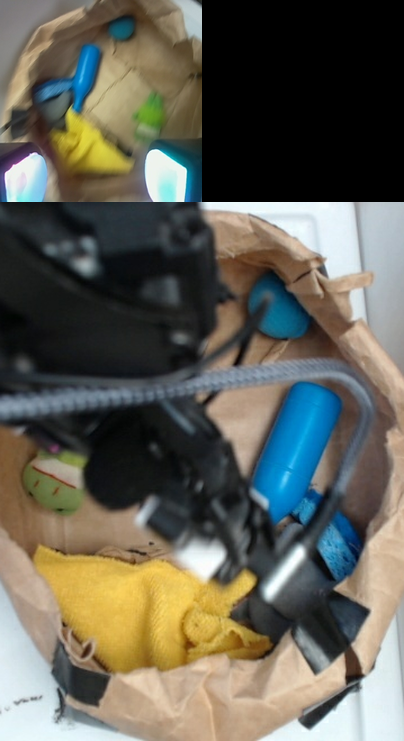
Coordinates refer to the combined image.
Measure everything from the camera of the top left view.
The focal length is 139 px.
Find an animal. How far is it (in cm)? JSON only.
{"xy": [150, 115], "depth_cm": 19.9}
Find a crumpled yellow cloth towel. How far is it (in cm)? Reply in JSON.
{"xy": [85, 145], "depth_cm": 22.0}
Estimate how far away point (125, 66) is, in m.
0.233
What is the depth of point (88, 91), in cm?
23.1
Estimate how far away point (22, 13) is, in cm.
25.8
